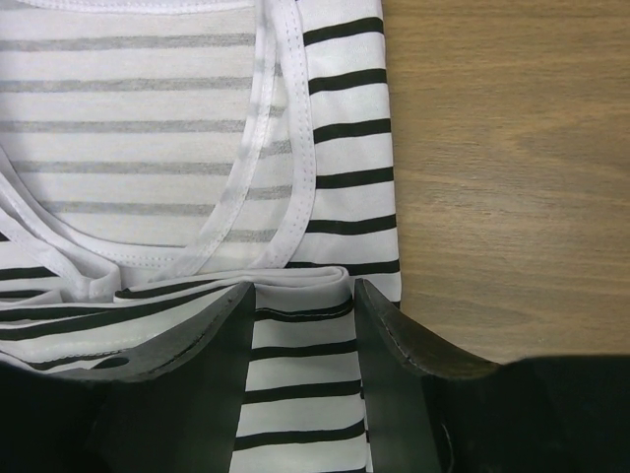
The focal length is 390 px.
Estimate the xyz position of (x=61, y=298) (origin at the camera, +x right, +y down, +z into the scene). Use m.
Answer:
(-0.117, 0.027, 0.176)

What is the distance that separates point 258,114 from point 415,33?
7.3 cm

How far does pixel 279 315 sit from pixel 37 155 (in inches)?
5.31

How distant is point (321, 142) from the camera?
149 mm

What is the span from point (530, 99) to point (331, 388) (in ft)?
0.470

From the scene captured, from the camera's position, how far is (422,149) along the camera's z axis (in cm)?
16.1

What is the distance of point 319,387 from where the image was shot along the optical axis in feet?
0.534

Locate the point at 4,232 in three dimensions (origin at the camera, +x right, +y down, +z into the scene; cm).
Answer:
(-14.3, -0.3, 17.6)

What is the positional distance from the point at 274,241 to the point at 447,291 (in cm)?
7.6

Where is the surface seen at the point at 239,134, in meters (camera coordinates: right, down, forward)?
(-0.033, -0.045, 0.167)

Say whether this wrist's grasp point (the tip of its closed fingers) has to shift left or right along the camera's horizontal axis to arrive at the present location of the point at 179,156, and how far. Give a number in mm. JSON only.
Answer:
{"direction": "left", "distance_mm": 55}

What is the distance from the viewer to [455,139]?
0.159 m

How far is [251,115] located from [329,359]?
107 millimetres

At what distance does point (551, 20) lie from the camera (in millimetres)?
152

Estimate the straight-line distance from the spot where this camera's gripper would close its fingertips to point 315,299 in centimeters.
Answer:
0.8

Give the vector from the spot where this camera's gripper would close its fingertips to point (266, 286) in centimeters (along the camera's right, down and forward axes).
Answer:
(-1.5, -0.1, 0.5)

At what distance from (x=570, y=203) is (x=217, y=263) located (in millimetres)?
149

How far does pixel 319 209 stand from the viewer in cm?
15.8

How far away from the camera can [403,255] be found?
0.542 feet

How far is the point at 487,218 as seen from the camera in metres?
0.160

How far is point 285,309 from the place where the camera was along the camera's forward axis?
6.20 inches

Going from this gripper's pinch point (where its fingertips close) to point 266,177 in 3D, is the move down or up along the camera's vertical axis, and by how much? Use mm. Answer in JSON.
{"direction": "up", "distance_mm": 45}
